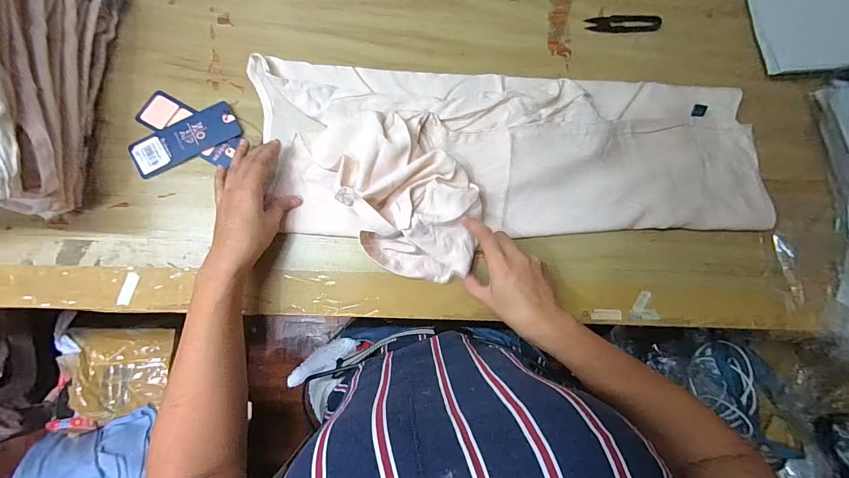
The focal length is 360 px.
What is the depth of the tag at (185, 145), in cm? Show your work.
Edges: (133, 163), (234, 116)
True size ~ 12.6 cm
Size in the image = sqrt((234 - 133)**2 + (163 - 116)**2) = 111 px
Depth = focal length * true size / size in the image = 360 * 12.6 / 111 = 40.9 cm
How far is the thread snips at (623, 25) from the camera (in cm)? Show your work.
Edges: (585, 23), (662, 23)
True size ~ 10.2 cm
Size in the image = 662 - 585 = 77 px
Depth = focal length * true size / size in the image = 360 * 10.2 / 77 = 47.7 cm
